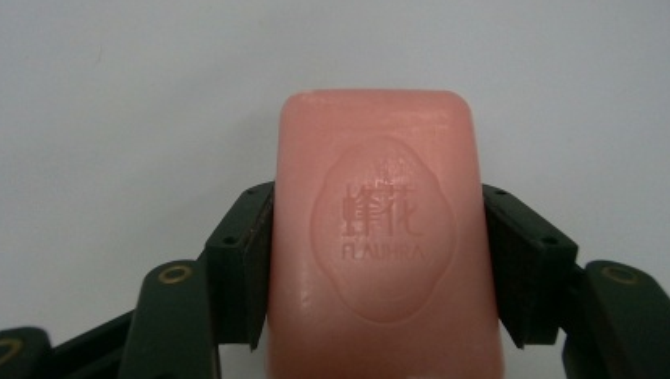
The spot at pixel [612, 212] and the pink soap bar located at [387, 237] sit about 9.5 centimeters from each other.
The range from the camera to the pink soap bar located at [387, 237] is 7.7 centimeters.
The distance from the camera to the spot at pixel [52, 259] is 11.4 centimeters.
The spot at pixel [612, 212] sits 12.0 centimeters from the camera.
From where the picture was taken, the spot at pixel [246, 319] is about 7.1 centimeters away.
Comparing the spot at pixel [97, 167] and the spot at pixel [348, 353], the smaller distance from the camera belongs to the spot at pixel [348, 353].
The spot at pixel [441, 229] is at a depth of 7.8 centimeters.
